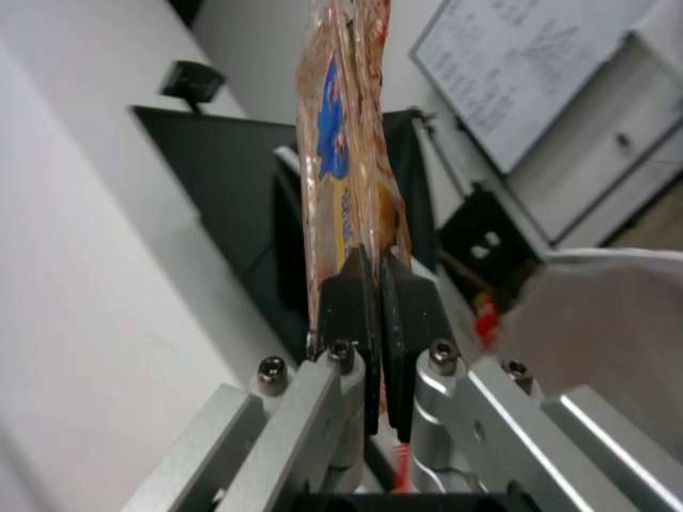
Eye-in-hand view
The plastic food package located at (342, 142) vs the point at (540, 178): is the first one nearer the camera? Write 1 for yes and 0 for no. 1
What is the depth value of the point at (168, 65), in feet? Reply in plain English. The depth is 4.7 ft.
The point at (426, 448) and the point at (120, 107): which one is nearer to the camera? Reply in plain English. The point at (426, 448) is in front.
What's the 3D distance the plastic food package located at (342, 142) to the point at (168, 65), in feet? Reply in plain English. Roughly 5.2 ft.
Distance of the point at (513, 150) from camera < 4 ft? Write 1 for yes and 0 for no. 0
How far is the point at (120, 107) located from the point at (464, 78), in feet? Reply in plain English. They're about 6.2 ft apart.
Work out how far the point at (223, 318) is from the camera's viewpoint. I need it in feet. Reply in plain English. 3.2 ft, roughly.
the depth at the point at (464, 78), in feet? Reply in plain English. The depth is 7.1 ft.
